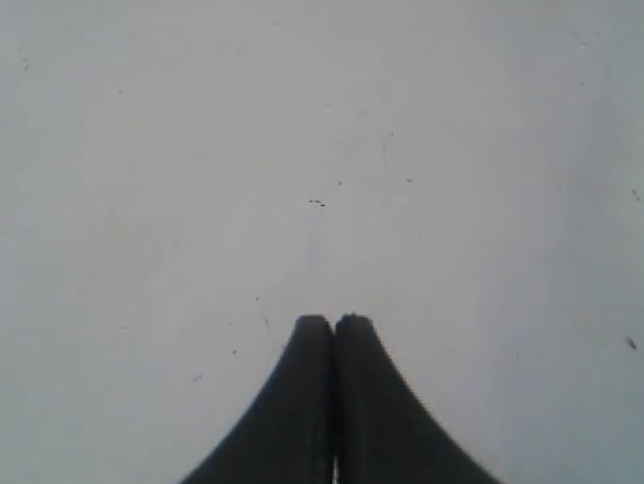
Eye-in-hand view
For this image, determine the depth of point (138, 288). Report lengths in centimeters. 31.3 centimeters.
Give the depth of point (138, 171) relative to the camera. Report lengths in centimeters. 36.6 centimeters.
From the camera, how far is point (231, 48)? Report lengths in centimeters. 43.4 centimeters.
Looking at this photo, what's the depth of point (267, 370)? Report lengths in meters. 0.274 meters.
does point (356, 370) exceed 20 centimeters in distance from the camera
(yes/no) No.
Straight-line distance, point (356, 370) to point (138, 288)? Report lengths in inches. 9.2 inches.
